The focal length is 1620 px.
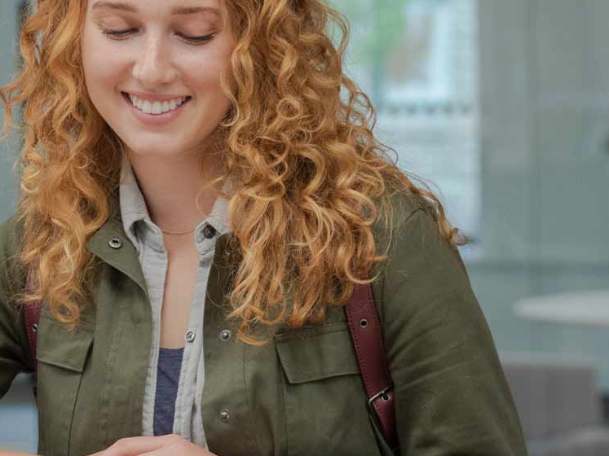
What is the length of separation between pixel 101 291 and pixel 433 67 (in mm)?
3152

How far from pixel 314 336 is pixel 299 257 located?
0.33 ft

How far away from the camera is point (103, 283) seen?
210 centimetres

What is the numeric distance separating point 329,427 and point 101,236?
0.39m

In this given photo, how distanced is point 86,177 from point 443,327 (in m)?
0.54

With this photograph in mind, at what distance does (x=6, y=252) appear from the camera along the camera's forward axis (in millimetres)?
2169

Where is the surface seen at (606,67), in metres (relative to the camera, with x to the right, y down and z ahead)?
(0.89, -0.48, 4.97)

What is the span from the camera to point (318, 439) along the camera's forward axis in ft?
6.58

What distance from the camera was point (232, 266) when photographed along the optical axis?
81.5 inches

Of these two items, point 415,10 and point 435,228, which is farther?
point 415,10

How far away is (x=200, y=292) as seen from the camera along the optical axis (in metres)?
2.06

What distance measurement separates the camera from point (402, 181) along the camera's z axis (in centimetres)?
214

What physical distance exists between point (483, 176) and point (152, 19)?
3155 mm

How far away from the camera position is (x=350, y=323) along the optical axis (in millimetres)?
2002

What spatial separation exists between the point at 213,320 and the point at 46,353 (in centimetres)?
23

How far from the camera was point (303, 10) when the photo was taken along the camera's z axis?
7.06 ft

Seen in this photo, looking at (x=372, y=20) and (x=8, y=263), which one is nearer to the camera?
(x=8, y=263)

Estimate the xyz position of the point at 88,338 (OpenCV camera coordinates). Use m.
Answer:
(-0.28, 0.14, 2.08)

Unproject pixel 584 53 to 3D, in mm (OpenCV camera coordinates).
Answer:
(828, -520, 4975)

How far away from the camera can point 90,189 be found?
2159mm

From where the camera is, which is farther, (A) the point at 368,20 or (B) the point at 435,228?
(A) the point at 368,20
